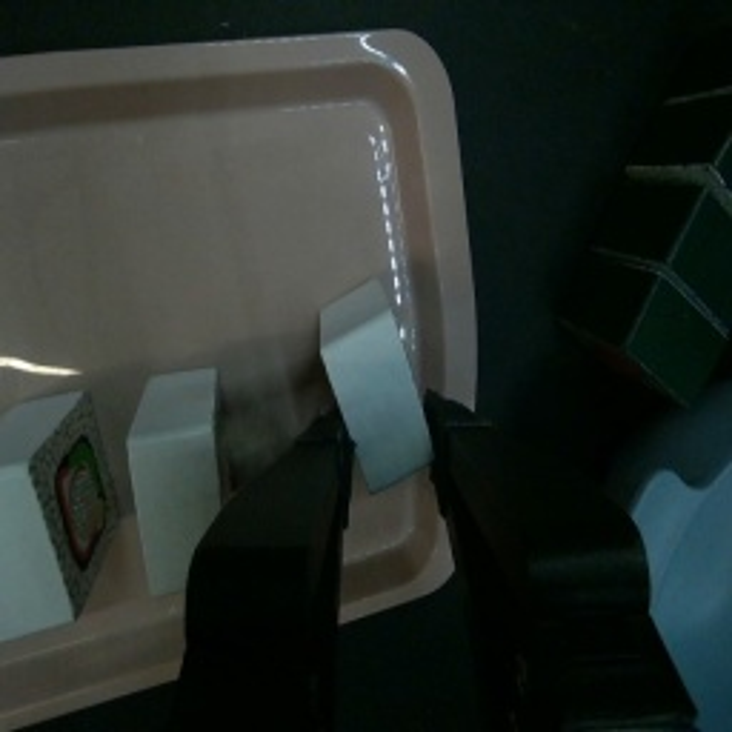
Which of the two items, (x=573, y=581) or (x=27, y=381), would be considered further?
(x=27, y=381)

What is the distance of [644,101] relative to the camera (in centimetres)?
18.6

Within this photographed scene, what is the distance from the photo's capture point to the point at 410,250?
0.564 feet

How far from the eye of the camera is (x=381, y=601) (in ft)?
0.586

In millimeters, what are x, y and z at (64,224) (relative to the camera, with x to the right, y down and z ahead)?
(-99, -35, 146)

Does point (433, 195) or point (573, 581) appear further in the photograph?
point (433, 195)

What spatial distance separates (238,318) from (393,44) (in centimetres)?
8.9

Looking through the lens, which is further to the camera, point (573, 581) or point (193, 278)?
point (193, 278)

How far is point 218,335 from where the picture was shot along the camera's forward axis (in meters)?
0.162

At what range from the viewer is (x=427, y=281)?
0.171m

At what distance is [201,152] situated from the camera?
0.152 meters

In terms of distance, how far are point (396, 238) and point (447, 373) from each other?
0.142 ft

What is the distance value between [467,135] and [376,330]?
8.3 centimetres

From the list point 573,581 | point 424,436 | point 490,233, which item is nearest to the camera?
point 573,581

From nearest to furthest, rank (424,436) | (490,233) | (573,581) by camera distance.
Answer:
(573,581)
(424,436)
(490,233)

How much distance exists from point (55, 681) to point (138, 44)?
16.7 centimetres

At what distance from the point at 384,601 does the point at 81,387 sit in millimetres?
127

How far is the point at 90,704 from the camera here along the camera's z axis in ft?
0.515

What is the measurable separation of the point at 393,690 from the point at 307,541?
6.19 inches

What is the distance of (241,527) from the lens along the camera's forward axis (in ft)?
0.257

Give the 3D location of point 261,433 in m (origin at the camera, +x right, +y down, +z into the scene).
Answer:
(-0.039, 0.019, 0.170)

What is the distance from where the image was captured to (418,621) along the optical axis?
20.0 centimetres

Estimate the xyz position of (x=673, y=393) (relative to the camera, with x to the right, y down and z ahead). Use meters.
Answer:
(0.112, 0.007, 0.162)
